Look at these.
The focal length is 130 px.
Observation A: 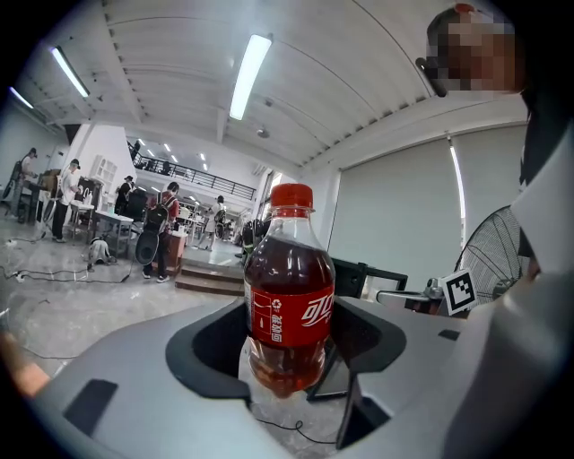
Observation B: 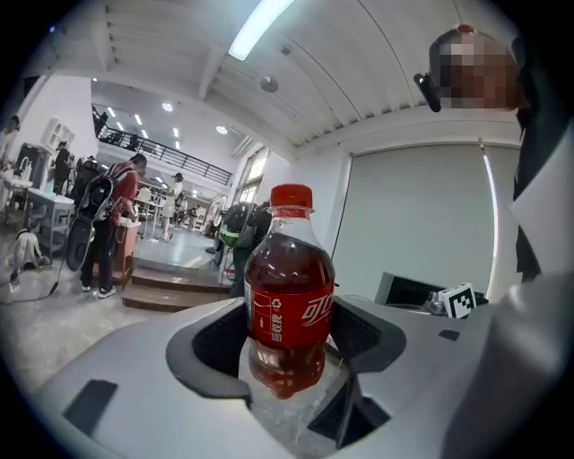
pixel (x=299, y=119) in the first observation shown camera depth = 5.5 ft
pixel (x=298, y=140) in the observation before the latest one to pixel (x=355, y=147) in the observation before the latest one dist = 3.3 ft
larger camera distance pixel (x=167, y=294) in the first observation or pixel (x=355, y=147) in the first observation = Pixel (x=355, y=147) in the first observation
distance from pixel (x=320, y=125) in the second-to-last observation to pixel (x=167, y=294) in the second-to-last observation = 10.7 ft
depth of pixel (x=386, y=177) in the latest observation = 4.4 ft
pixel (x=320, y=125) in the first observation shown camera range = 5.7 ft
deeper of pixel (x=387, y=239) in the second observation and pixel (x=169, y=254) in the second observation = Pixel (x=169, y=254) in the second observation
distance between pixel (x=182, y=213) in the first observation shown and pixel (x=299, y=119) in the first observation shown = 12.7 ft
